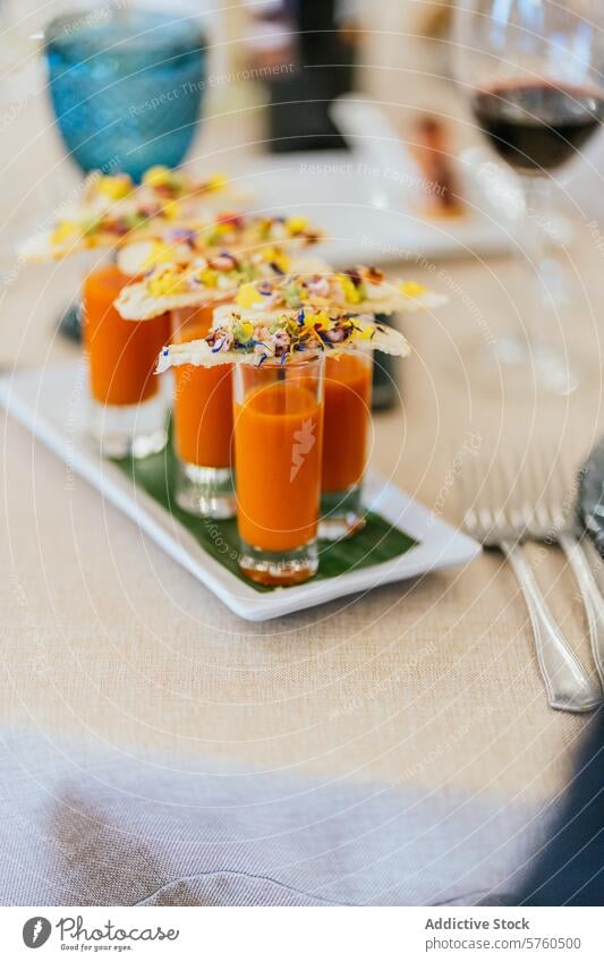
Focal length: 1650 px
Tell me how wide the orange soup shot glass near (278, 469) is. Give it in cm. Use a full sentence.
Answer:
A gripper closing on the orange soup shot glass near (278, 469) needs an opening of about 3.6 centimeters.
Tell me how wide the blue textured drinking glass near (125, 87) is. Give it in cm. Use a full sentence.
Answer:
A gripper closing on the blue textured drinking glass near (125, 87) needs an opening of about 9.5 centimeters.
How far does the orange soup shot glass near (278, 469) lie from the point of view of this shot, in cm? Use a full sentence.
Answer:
Relative to the camera, the orange soup shot glass near (278, 469) sits at a depth of 72.0 centimeters.
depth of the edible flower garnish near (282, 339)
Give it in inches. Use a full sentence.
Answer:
The edible flower garnish near (282, 339) has a depth from the camera of 27.5 inches.
